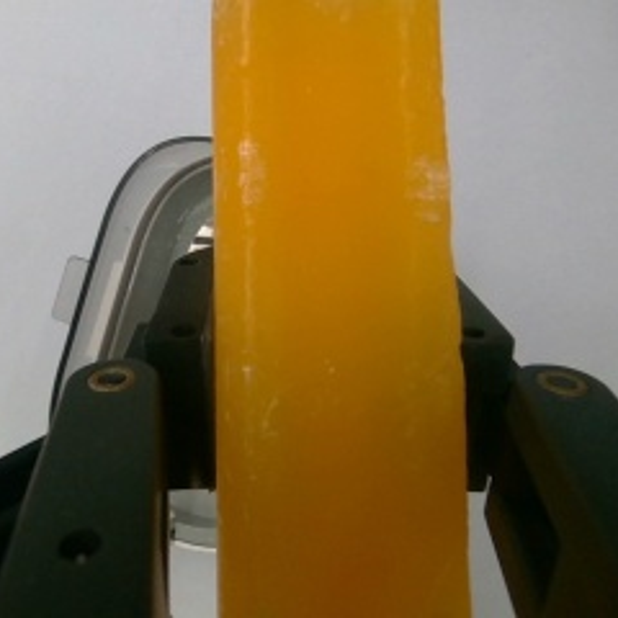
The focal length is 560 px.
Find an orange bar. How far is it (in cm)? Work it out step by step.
Position in the image: (338, 320)
Edge pixels: (218, 310), (457, 306)
Span in pixels = √((457 − 218)² + (310 − 306)²) = 239 px
Real span ≈ 3.3 cm
Depth = focal length × real span / span in pixels = 560 × 3.3 / 239 = 7.7 cm
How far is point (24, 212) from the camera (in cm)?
24.9
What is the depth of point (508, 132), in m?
0.221
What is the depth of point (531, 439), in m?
0.069
